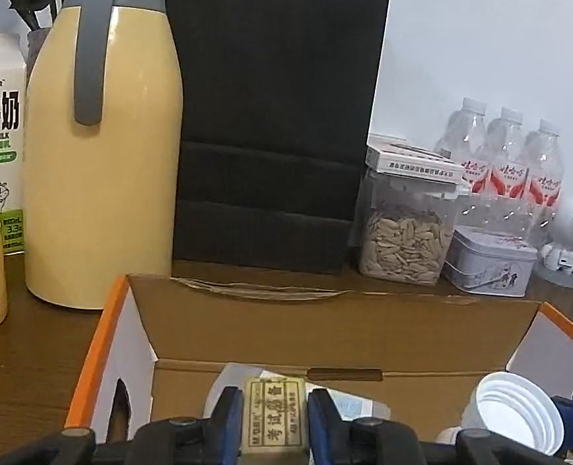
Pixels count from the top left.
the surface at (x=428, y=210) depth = 53 centimeters.
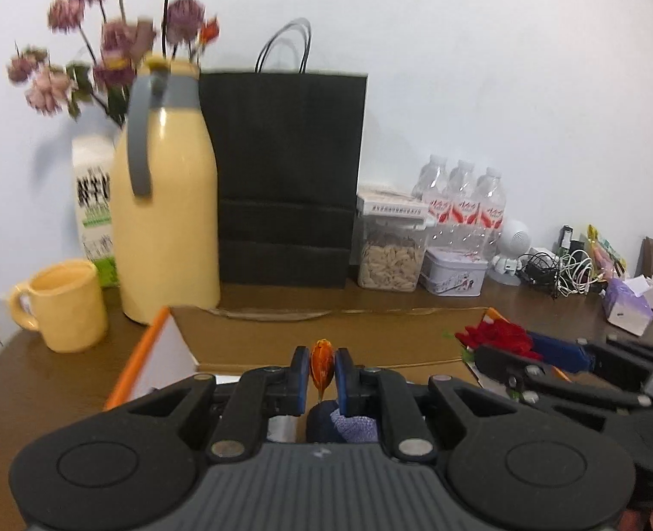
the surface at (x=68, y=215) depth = 52 centimeters.
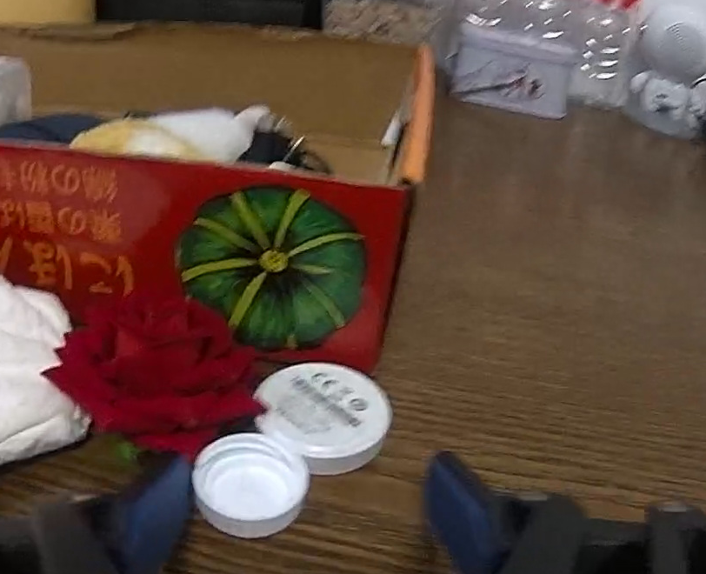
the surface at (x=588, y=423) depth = 21 centimeters.
